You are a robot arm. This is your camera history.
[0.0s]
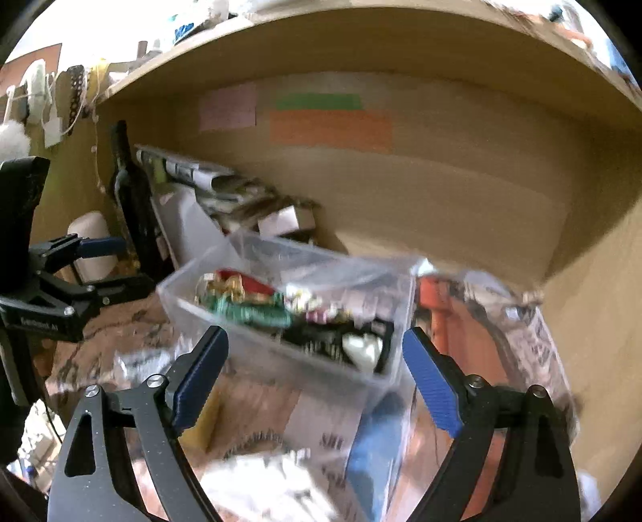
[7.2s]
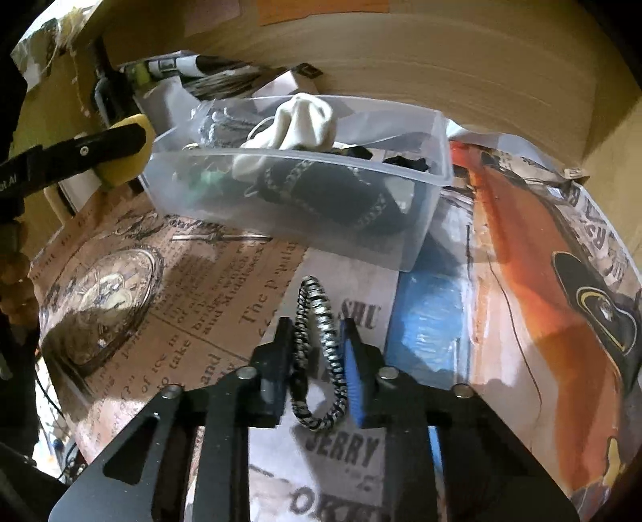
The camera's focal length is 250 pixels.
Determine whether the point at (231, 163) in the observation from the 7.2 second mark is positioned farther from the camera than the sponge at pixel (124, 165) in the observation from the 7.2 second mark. Yes.
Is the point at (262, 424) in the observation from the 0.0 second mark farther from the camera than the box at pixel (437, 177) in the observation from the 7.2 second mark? Yes.
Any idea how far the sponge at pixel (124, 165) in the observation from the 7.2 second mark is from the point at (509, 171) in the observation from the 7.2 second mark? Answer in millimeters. 430 millimeters.
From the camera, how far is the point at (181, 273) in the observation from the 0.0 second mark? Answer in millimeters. 258 millimeters.
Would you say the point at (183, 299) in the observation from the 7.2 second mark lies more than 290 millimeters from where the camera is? No.
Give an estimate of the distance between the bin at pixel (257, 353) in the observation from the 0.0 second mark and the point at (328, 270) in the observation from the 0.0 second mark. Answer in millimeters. 172 millimeters.
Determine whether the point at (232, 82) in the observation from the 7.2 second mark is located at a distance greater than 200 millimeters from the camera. Yes.
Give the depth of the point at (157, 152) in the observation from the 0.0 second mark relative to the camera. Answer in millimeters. 336 millimeters.
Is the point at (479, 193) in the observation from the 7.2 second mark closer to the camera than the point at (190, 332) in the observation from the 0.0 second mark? Yes.
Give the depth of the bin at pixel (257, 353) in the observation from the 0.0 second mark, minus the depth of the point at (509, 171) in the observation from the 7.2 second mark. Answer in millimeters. -43 millimeters.
